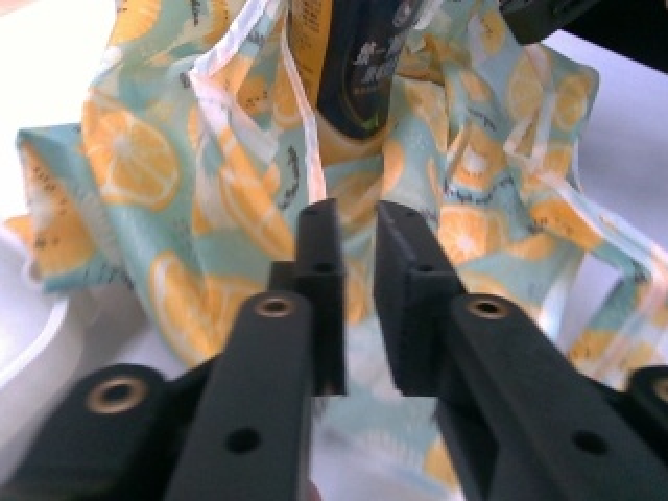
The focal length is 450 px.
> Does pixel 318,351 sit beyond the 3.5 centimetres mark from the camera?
yes
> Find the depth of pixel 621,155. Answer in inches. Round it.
13
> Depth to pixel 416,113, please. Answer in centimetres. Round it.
23
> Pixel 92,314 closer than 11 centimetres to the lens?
no
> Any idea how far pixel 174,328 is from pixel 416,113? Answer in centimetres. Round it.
16
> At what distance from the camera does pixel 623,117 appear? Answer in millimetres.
349
